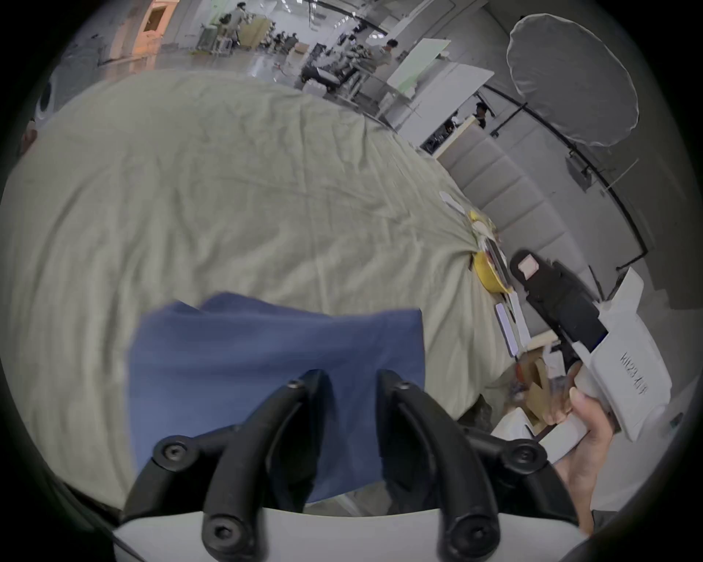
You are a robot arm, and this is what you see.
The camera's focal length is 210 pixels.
Q: Need depth of the spot at (353, 298) from the camera. Answer in millimetres.
A: 251 mm
Q: Can you measure the spot at (428, 134) to the spot at (304, 144) (millimetres)?
A: 2693 mm
Q: Quick one: depth of the spot at (207, 127) (millimetres)?
A: 248 mm
Q: which one is more distant the spot at (376, 118) or the spot at (216, 409)
A: the spot at (376, 118)
Q: Quick one: depth of the spot at (428, 134) (millimetres)?
A: 2180 mm
Q: What's the z-distance of the spot at (304, 144) from the camera (millimetres)?
A: 368 mm
Q: Depth reading at the spot at (372, 188) (millimetres)?
A: 415 mm
